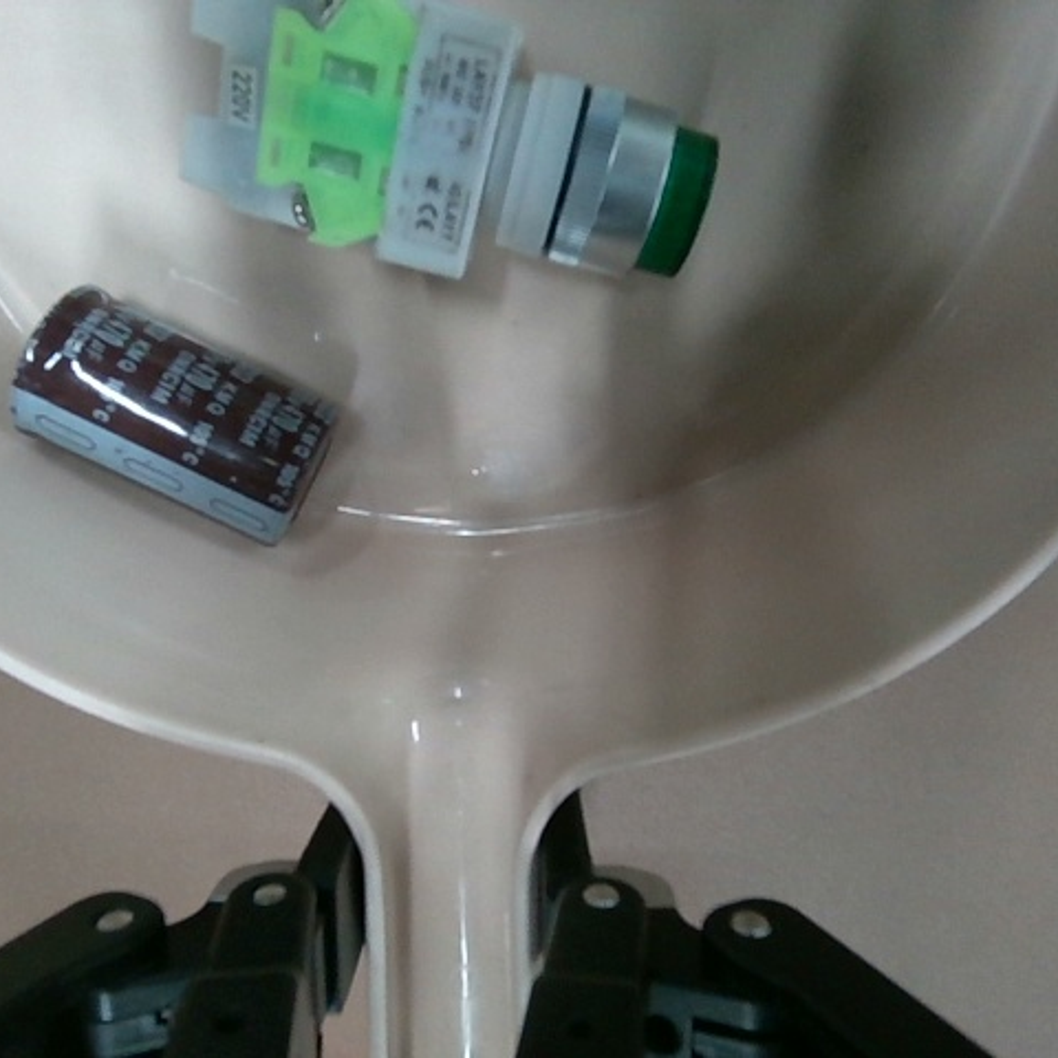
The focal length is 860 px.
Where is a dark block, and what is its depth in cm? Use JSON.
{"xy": [173, 415], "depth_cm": 16.4}
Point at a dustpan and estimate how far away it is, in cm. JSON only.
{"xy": [743, 549], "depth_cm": 16.6}
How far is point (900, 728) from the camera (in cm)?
20.8
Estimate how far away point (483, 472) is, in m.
0.186
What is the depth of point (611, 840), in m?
0.228
